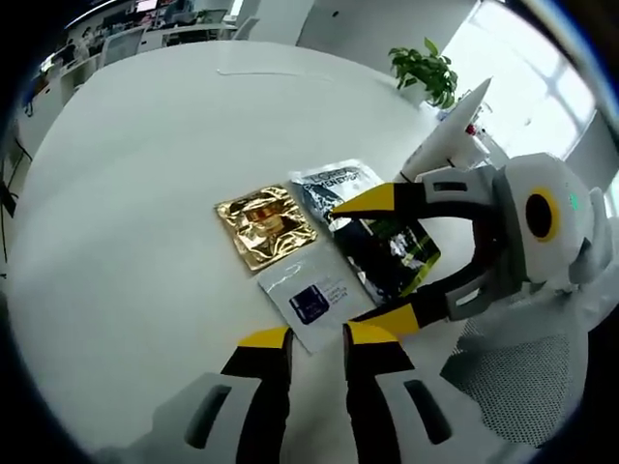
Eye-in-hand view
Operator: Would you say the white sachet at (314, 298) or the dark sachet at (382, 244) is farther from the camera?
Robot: dark sachet
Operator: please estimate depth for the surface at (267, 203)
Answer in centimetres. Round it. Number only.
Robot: 17
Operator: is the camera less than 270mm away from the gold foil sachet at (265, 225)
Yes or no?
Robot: yes
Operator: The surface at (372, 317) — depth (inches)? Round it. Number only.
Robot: 5
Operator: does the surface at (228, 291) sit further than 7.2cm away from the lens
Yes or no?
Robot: yes
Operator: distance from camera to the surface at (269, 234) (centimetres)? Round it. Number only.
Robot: 15
